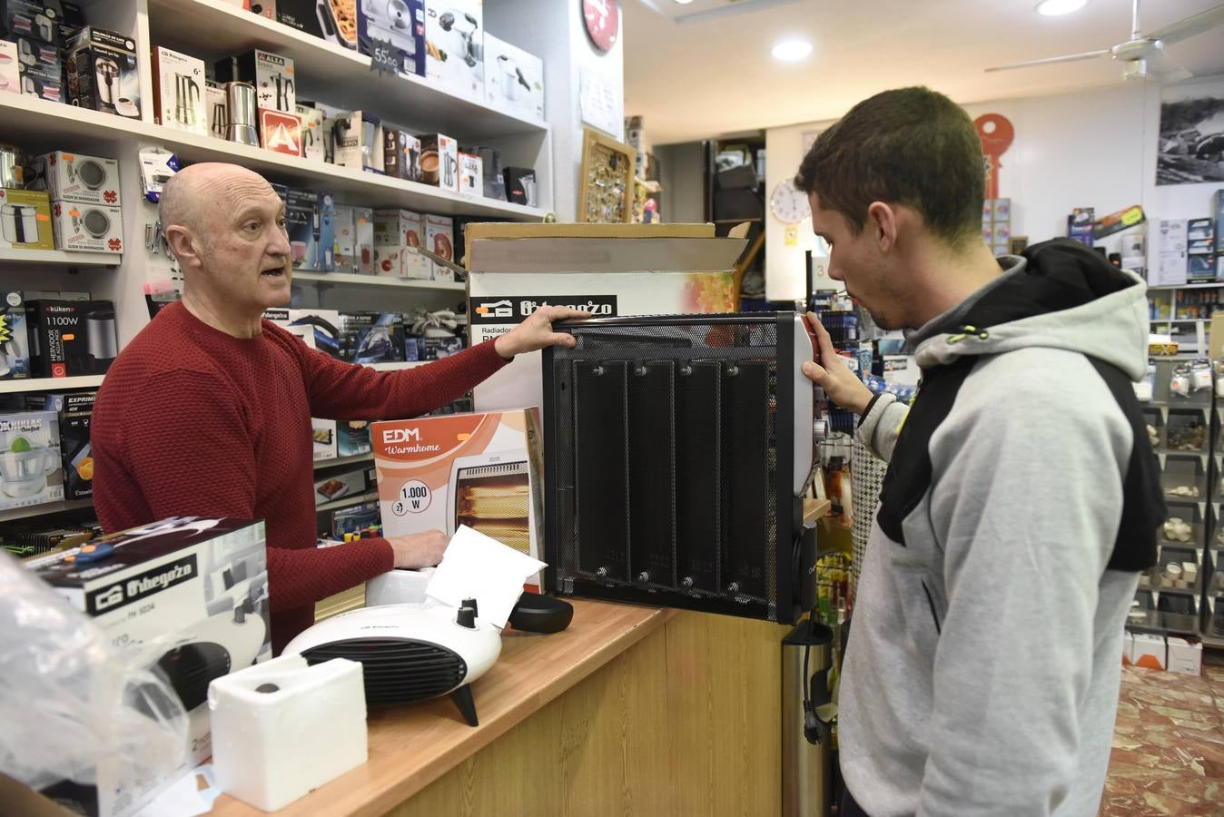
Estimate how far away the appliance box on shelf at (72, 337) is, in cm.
209.4
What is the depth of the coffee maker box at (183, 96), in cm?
220.1
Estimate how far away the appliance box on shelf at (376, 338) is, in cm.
297.1
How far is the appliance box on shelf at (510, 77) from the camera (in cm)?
337.7
